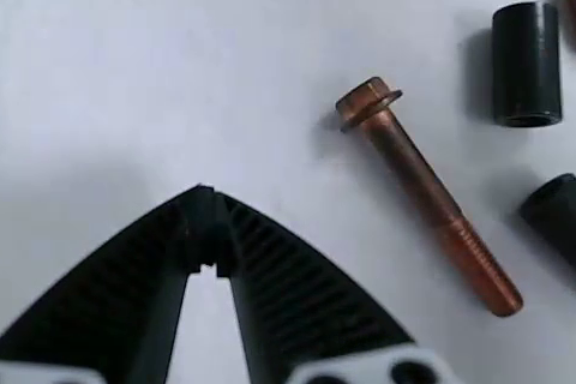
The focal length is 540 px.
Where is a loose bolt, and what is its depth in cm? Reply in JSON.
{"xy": [425, 198], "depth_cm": 15.1}
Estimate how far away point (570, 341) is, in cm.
14.9
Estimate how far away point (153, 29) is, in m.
0.18
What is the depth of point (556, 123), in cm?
15.7
